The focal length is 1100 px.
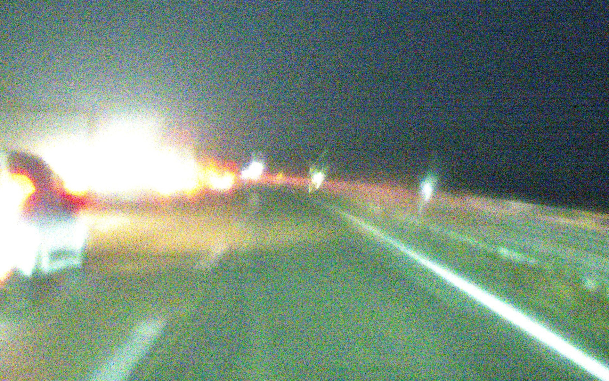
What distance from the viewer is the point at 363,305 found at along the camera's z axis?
41.6 feet

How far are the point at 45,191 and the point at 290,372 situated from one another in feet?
18.5

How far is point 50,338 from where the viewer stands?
10.2 metres

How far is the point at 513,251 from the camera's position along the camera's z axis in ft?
57.4

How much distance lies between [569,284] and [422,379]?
15.8 ft

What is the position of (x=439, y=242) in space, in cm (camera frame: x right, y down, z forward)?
(269, 104, 2192)

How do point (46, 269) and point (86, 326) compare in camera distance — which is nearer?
point (86, 326)

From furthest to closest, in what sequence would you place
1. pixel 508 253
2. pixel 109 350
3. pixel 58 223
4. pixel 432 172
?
pixel 432 172 → pixel 508 253 → pixel 58 223 → pixel 109 350

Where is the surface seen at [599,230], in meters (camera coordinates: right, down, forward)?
(3.28, 0.44, 12.20)

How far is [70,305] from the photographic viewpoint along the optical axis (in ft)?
40.6

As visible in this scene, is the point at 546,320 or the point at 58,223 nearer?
the point at 546,320

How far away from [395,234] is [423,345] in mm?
16183

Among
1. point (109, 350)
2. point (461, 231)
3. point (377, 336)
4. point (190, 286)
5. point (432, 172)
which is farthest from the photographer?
point (432, 172)

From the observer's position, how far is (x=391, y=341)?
984 centimetres

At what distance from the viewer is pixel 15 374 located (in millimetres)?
8280

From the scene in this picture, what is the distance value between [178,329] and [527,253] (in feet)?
23.6

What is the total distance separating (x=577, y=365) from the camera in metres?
9.27

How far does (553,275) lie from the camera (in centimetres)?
1437

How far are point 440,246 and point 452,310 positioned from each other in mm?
10109

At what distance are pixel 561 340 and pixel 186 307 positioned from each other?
4.33 metres

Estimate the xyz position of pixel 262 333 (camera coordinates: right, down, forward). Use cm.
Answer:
(-40, 134, 1042)

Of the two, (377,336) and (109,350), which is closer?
(109,350)

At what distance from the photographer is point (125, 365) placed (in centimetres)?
863
